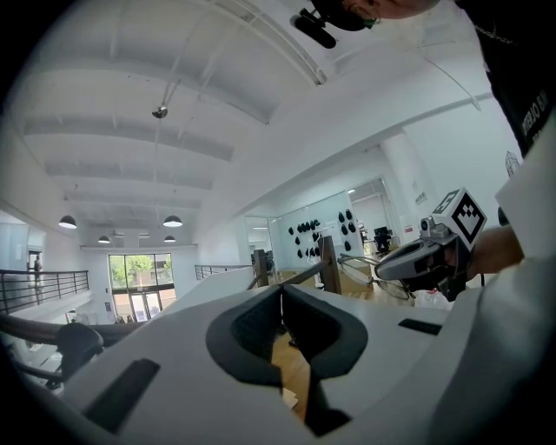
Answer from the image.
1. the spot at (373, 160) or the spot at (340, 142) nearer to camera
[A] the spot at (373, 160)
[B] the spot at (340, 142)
[B]
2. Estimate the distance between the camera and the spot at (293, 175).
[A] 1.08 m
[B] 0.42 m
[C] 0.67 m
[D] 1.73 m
[D]
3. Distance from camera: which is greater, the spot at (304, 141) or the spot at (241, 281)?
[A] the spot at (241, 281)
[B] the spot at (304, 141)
[A]
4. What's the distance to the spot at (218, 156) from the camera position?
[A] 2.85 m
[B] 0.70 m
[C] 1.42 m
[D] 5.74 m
[A]
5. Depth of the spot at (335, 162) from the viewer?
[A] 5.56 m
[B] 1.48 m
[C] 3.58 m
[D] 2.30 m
[B]
